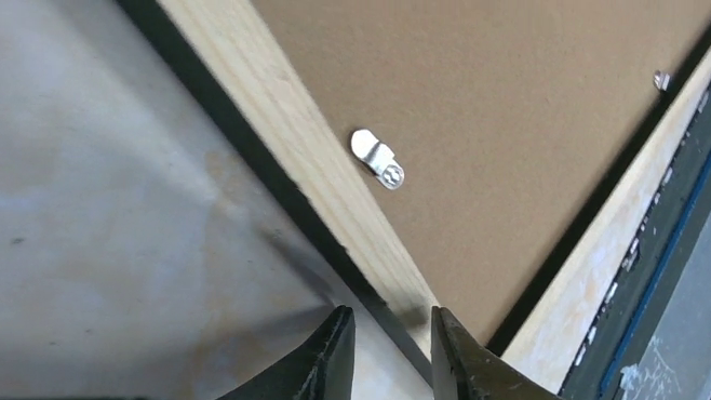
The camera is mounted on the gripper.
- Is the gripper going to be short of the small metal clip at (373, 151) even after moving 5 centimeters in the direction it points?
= No
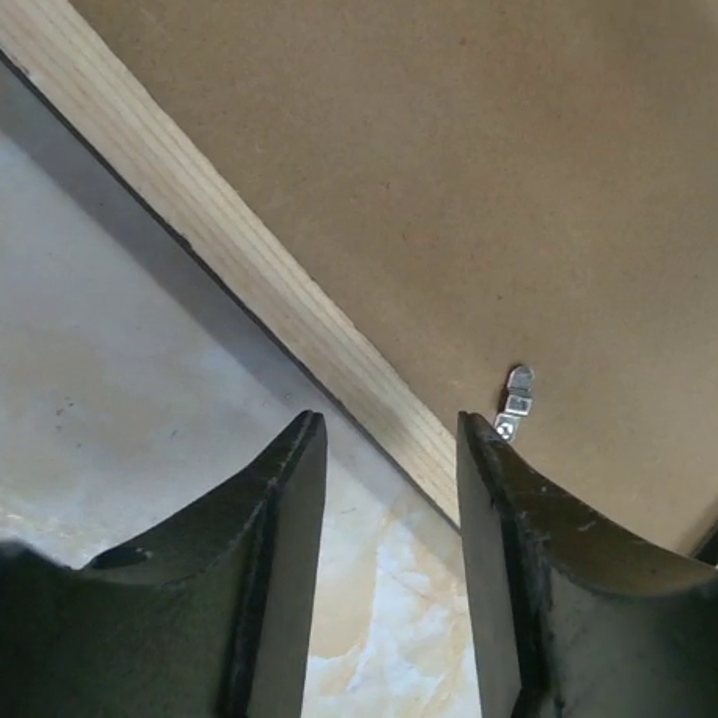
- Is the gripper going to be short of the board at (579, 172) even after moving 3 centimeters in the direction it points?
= Yes
